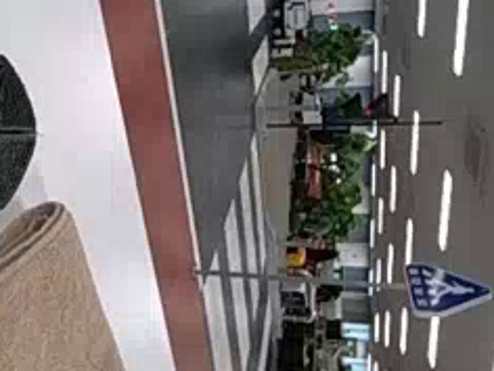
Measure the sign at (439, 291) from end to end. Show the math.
Actual span ≈ 51.1 cm
Edges: (409, 291), (490, 291)
Span in pixels = 490 - 409 = 81 px
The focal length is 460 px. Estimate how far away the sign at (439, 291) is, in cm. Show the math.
Depth = focal length · actual span / span in pixels = 460 · 51.1 / 81 = 290.2 cm
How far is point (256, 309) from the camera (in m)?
6.24
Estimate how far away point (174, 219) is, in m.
3.43
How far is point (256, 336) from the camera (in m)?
6.20
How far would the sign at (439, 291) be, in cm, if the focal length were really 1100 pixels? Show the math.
Depth = focal length · actual span / span in pixels = 1100 · 51.1 / 81 = 694.0 cm
